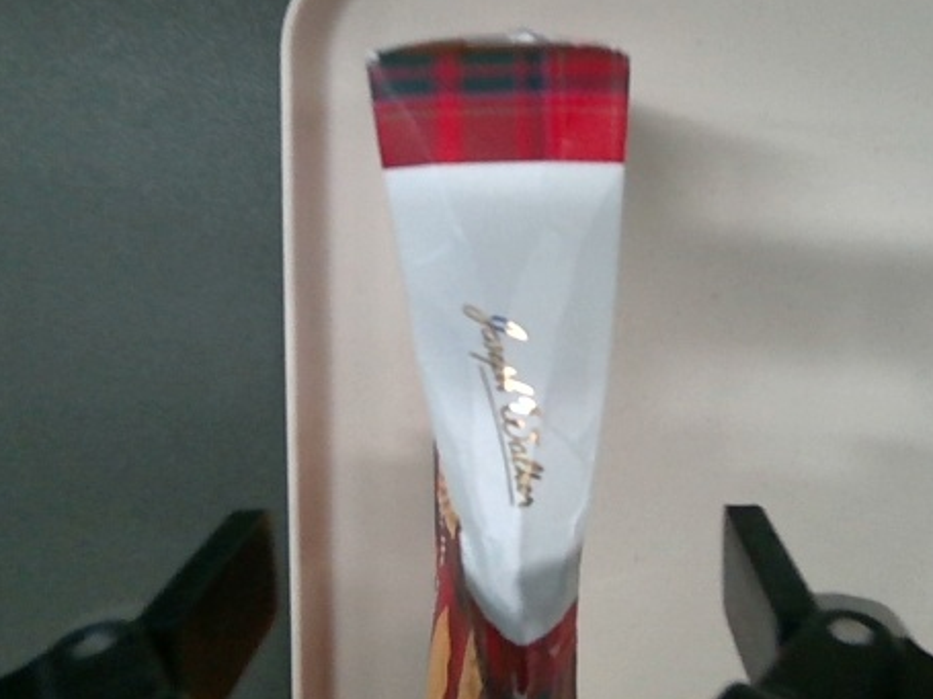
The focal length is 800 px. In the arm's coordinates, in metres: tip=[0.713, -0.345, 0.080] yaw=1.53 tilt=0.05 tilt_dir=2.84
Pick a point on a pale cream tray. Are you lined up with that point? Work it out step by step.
Pale cream tray: at (874, 275)
Where the gripper would land: (492, 517)
Gap right in the image ≈ 0.106 m
Gap up in the image ≈ 0.040 m
Image right, in the arm's axes = (cos(yaw), sin(yaw)) = (cos(1.53), sin(1.53)) = (0.041, 0.999)
Image up, in the arm's axes = (-sin(yaw), cos(yaw)) = (-0.999, 0.041)
Move = gap right * image right + gap up * image up = 0.106 * (0.041, 0.999) + 0.040 * (-0.999, 0.041) = (-0.036, 0.108) m
New position = tip + move = (0.713, -0.345) + (-0.036, 0.108) = (0.677, -0.237) m
Length of the move = sqrt((-0.036)^2 + 0.108^2) = 0.114 m
Lined up (within 0.02 m)? 0.114 >= 0.02, so no
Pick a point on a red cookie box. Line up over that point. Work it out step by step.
Red cookie box: at (501, 329)
Where the gripper would land: (492, 517)
Gap right in the image ≈ 0.005 m
Gap up in the image ≈ 0.048 m
Image right, in the arm's axes = (cos(yaw), sin(yaw)) = (cos(1.53), sin(1.53)) = (0.041, 0.999)
Image up, in the arm's axes = (-sin(yaw), cos(yaw)) = (-0.999, 0.041)
Move = gap right * image right + gap up * image up = 0.005 * (0.041, 0.999) + 0.048 * (-0.999, 0.041) = (-0.048, 0.007) m
New position = tip + move = (0.713, -0.345) + (-0.048, 0.007) = (0.665, -0.338) m
Length of the move = sqrt((-0.048)^2 + 0.007^2) = 0.049 m
Lined up before the move (within 0.02 m)? 0.049 >= 0.02, so no
